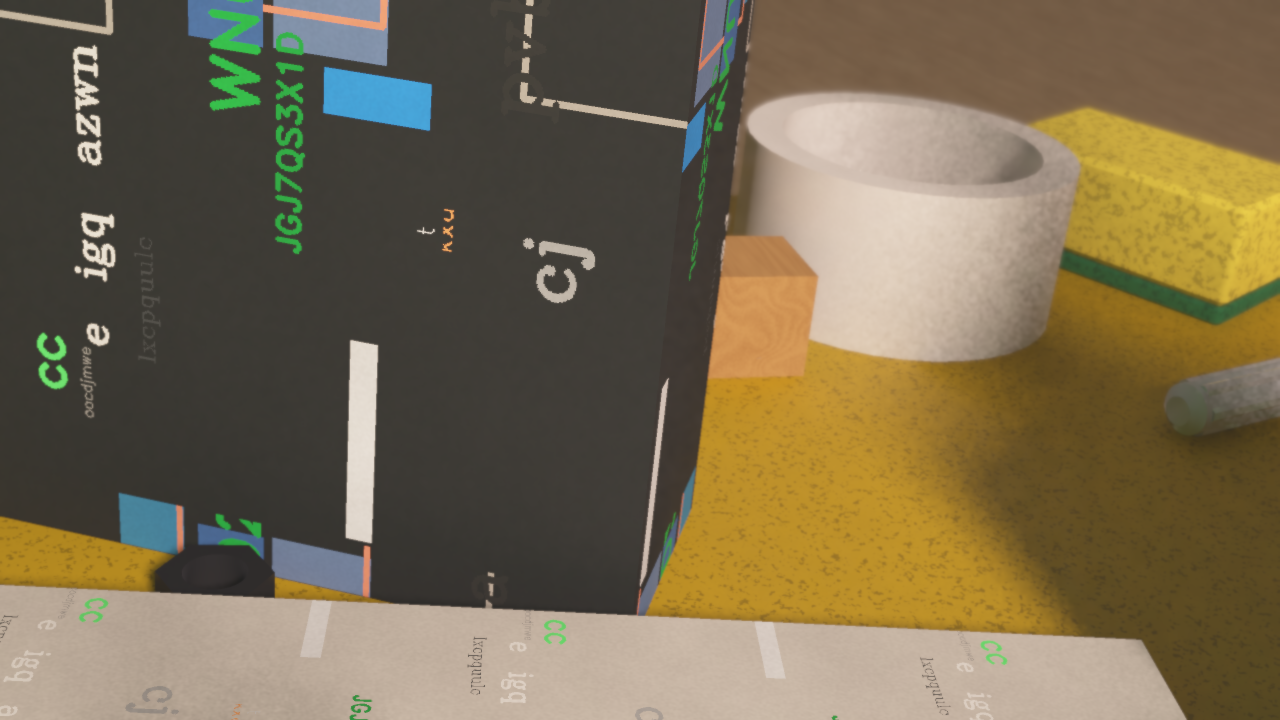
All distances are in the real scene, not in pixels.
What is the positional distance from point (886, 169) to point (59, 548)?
0.954 ft

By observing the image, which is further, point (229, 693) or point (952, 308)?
point (952, 308)

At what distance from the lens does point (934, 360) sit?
1.507 ft

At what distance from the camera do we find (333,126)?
289 mm

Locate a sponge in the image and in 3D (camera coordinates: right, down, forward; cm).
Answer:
(1170, 216), at (16.1, -4.4, 50.4)

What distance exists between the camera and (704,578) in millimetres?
347

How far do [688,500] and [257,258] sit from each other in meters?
0.11

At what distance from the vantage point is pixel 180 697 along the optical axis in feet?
0.89

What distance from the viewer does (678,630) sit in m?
0.30

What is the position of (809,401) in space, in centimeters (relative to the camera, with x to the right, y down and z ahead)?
(4.4, 1.1, 42.9)

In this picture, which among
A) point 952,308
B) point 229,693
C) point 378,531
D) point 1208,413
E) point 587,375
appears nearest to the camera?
point 229,693

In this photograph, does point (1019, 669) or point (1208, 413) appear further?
point (1208, 413)

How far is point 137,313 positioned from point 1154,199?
32.0cm

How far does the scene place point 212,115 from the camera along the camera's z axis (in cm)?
29.3

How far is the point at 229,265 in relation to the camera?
0.30 metres

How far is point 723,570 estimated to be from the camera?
1.149ft

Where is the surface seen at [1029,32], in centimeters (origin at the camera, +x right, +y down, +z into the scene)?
(113.4, -95.3, 482.3)

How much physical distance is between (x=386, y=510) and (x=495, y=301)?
0.168ft
